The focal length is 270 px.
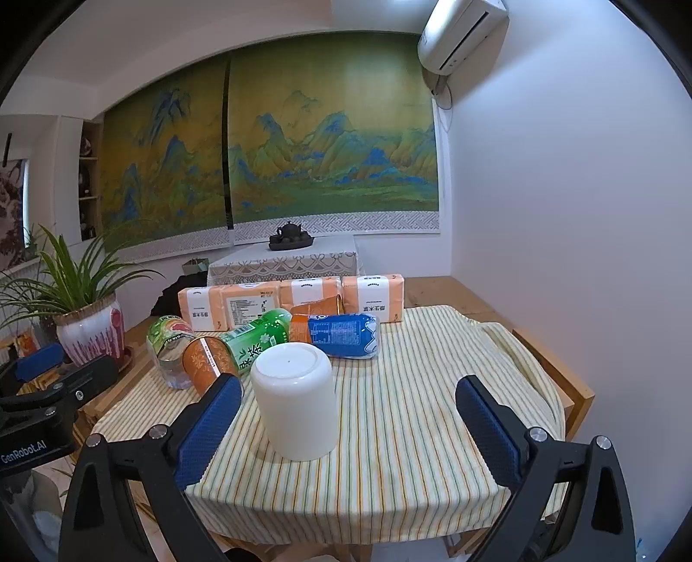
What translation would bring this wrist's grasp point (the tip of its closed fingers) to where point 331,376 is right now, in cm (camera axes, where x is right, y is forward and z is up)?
(-1.4, 9.1, -2.9)

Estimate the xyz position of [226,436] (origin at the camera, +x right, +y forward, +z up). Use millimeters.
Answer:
(-132, 243, -149)

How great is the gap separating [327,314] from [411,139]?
1665mm

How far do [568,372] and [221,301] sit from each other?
641mm

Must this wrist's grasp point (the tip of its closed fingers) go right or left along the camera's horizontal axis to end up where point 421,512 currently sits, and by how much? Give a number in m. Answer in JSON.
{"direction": "right", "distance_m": 0.061}

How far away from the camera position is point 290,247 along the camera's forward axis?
4.324 feet

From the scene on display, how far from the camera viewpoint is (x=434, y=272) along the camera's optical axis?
1.891 metres

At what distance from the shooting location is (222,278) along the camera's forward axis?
3.826ft

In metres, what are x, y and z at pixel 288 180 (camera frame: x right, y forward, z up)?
(-0.400, 1.661, 0.808)

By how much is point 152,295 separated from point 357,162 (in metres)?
2.010

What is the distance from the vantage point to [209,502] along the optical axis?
0.544 feet

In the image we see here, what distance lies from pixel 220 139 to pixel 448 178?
1.653m

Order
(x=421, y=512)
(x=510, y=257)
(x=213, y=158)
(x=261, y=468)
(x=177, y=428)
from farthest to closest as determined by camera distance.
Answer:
(x=213, y=158), (x=510, y=257), (x=261, y=468), (x=421, y=512), (x=177, y=428)

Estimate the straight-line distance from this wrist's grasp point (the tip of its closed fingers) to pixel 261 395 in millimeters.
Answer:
109

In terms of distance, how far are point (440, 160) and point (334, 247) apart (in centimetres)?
106.4

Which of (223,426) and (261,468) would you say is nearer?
(223,426)

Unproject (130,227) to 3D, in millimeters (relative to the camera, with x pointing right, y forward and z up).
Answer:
(-1890, 1691, 629)

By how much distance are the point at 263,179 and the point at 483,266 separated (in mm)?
1524

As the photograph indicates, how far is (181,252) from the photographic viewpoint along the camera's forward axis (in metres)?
1.780

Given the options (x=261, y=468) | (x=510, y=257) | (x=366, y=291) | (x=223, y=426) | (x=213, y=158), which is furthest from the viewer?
(x=213, y=158)

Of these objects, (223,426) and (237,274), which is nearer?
(223,426)

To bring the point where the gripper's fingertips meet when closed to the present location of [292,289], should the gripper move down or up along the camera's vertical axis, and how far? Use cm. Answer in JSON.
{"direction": "up", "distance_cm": 5.5}

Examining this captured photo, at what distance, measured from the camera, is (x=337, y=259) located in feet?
3.717

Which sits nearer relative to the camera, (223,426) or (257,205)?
(223,426)

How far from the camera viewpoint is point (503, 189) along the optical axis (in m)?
1.056

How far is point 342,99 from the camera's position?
4.776ft

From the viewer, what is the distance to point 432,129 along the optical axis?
1521 millimetres
